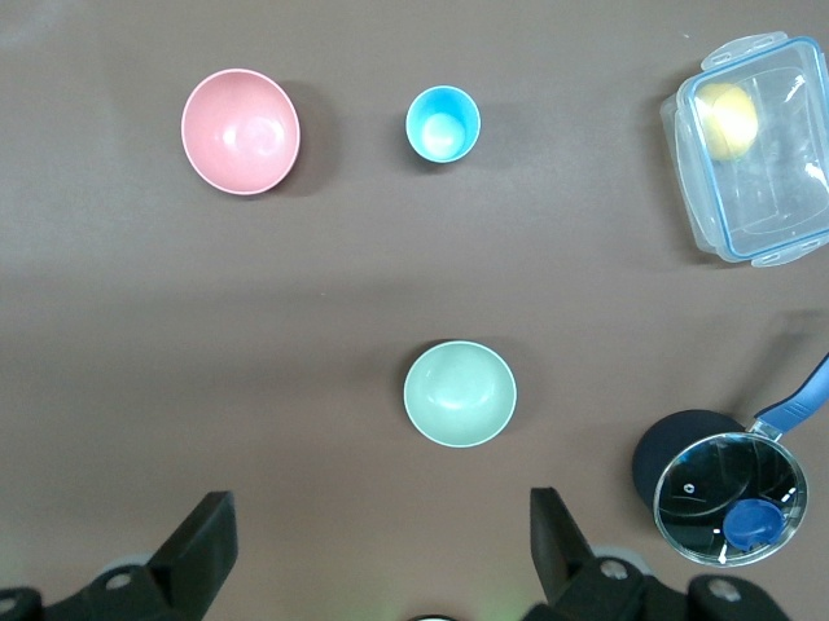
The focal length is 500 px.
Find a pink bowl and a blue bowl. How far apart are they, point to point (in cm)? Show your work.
Pink bowl: pixel (240, 123), depth: about 60.0 cm
Blue bowl: pixel (444, 117), depth: about 58.5 cm
Difference across the image: about 24.6 cm
Depth difference = 60.0 - 58.5 = 1.5 cm
Distance = sqrt(difference across the image^2 + depth difference^2) = sqrt(24.6^2 + 1.5^2) = 24.6 cm
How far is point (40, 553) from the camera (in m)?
0.746
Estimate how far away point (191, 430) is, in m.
0.693
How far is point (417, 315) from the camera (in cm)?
64.2
